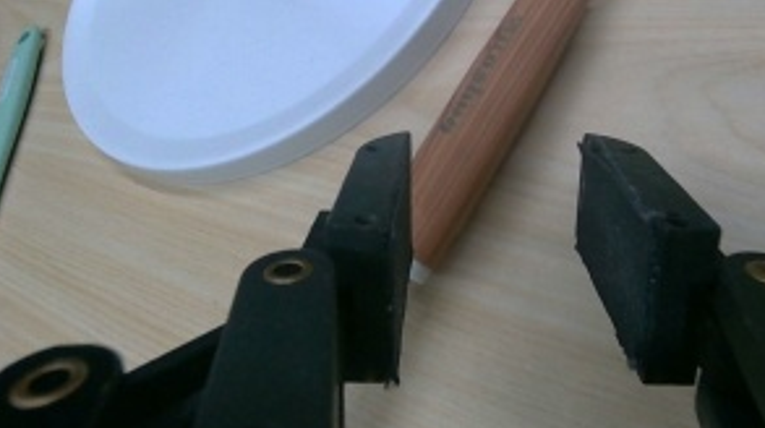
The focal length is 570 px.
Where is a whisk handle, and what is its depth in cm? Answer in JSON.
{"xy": [510, 79], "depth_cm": 14.8}
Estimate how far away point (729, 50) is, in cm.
14.6
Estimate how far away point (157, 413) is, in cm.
6.2
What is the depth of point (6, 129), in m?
0.25
